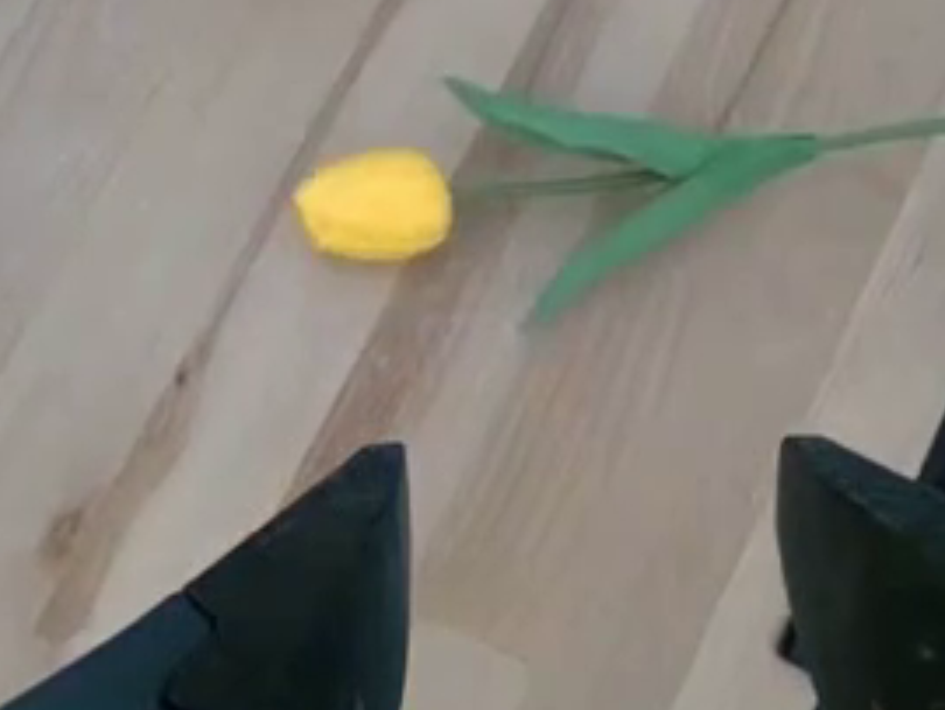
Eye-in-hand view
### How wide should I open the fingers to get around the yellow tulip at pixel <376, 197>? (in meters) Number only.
0.043

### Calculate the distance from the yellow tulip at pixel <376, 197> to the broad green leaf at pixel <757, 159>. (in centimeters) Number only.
13.4

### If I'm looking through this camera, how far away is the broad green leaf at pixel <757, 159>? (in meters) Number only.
0.380

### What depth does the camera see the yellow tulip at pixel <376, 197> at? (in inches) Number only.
13.0

